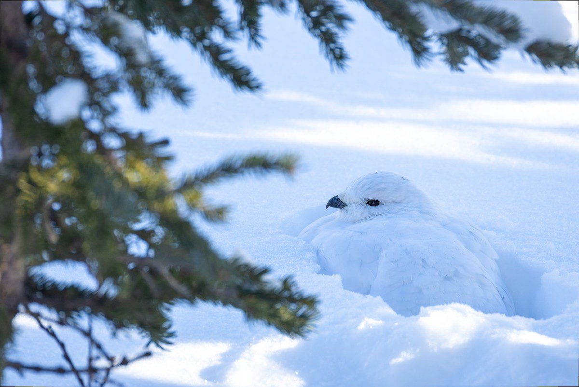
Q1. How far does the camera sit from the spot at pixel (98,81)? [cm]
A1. 38.5 cm

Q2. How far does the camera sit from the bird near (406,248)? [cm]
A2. 69.7 cm

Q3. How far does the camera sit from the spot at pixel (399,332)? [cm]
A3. 54.6 cm

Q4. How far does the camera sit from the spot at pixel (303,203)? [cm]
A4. 89.3 cm

